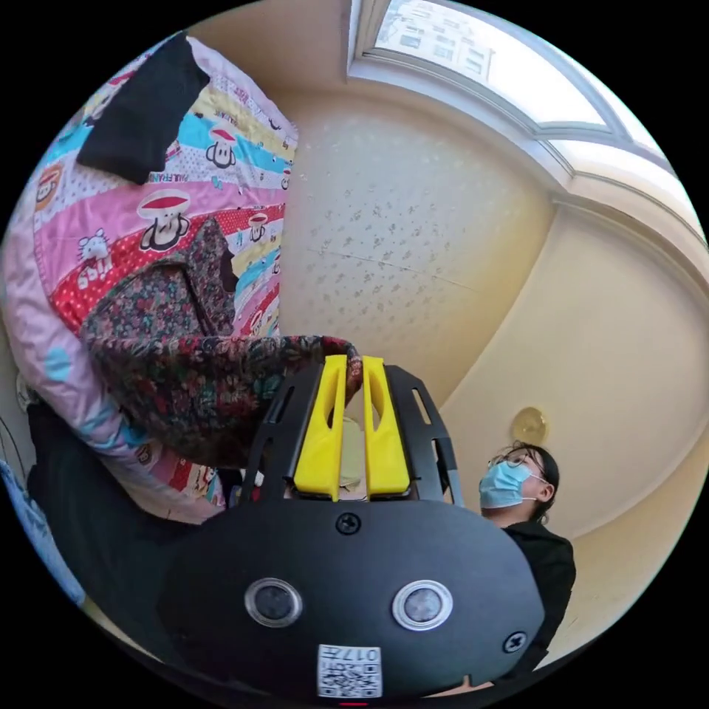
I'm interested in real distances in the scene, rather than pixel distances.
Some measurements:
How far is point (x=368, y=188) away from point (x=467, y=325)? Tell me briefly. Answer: Best guess: 1.49 metres.
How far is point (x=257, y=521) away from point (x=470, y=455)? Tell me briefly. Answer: Best guess: 2.65 metres.
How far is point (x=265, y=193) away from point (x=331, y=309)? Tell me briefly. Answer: Best guess: 1.04 metres.
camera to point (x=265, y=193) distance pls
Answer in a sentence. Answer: It's about 0.78 metres away.
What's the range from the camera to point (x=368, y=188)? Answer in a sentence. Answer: It's about 1.08 metres away.
